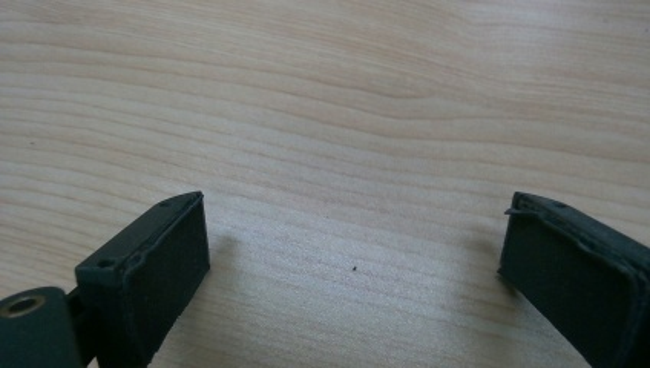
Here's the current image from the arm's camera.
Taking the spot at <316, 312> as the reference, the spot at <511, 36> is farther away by 0.048 m.
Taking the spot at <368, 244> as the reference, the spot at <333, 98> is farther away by 0.025 m.
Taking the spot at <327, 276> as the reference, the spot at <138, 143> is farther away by 0.021 m.
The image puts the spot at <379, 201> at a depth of 0.108 m.
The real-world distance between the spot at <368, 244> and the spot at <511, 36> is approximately 0.112 m.
